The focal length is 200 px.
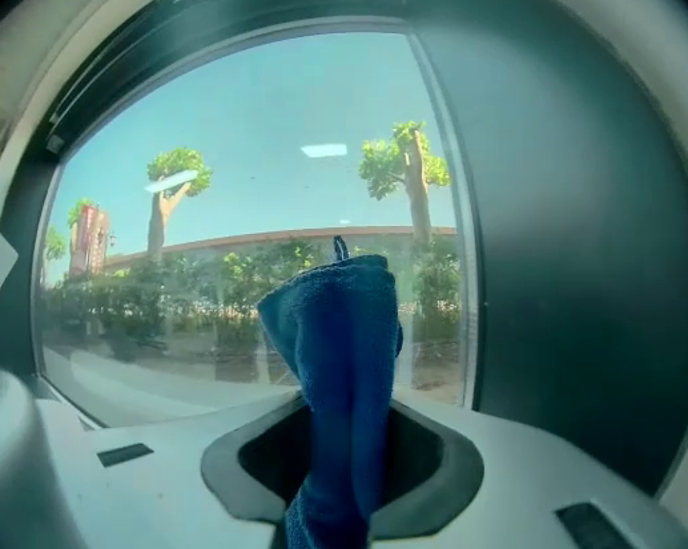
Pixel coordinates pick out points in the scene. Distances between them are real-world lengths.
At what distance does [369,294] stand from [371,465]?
0.244ft

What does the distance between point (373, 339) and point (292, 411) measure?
0.044m

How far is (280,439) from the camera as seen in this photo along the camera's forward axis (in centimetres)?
5.9

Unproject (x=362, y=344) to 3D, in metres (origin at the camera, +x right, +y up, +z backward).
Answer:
(0.008, -0.029, -0.078)

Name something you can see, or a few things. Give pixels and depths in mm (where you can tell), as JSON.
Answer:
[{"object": "glass", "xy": [254, 186]}, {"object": "cloth", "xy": [340, 346], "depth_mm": 79}]

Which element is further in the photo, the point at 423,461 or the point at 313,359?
the point at 313,359

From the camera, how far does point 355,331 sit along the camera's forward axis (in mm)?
80

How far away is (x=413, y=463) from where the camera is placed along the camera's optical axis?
0.180 ft

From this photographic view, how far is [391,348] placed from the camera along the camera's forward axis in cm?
7.8

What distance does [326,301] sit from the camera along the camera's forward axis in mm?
84

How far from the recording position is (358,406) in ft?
0.233

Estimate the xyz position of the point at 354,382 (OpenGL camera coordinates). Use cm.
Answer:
(0.4, -4.4, -7.4)

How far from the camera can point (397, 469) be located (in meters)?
0.062

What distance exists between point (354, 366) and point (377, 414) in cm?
2.2

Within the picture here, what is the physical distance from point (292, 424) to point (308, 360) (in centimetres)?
2.7

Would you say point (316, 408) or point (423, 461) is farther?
point (316, 408)

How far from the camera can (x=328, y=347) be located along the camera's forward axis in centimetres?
7.9
